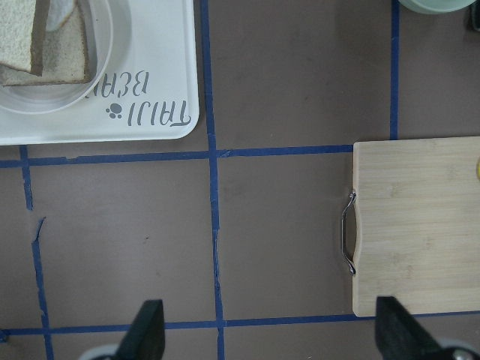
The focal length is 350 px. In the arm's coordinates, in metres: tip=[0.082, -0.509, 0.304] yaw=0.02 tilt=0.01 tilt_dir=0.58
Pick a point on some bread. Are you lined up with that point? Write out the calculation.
Bread: at (24, 16)
Spot straight below the gripper: (249, 203)
Gap right in the picture ≈ -0.247 m
Gap up in the picture ≈ 0.222 m
Picture right, in the arm's axes = (cos(yaw), sin(yaw)) = (cos(0.02), sin(0.02)) = (1.000, 0.020)
Picture up, in the arm's axes = (-sin(yaw), cos(yaw)) = (-0.020, 1.000)
Move = gap right × picture right + gap up × picture up = -0.247 × (1.000, 0.020) + 0.222 × (-0.020, 1.000) = (-0.251, 0.217) m
New position = tip + move = (0.082, -0.509) + (-0.251, 0.217) = (-0.169, -0.292) m
Length of the move = √((-0.251)² + 0.217²) = 0.332 m
Lined up (within 0.02 m)? 0.332 ≥ 0.02, so no
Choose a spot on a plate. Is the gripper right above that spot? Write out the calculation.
Plate: at (40, 99)
Spot straight below the gripper: (249, 203)
Gap right in the picture ≈ -0.265 m
Gap up in the picture ≈ 0.140 m
Picture right, in the arm's axes = (cos(yaw), sin(yaw)) = (cos(0.02), sin(0.02)) = (1.000, 0.020)
Picture up, in the arm's axes = (-sin(yaw), cos(yaw)) = (-0.020, 1.000)
Move = gap right × picture right + gap up × picture up = -0.265 × (1.000, 0.020) + 0.140 × (-0.020, 1.000) = (-0.268, 0.135) m
New position = tip + move = (0.082, -0.509) + (-0.268, 0.135) = (-0.186, -0.374) m
Length of the move = √((-0.268)² + 0.135²) = 0.300 m
Lined up (within 0.02 m)? 0.300 ≥ 0.02, so no
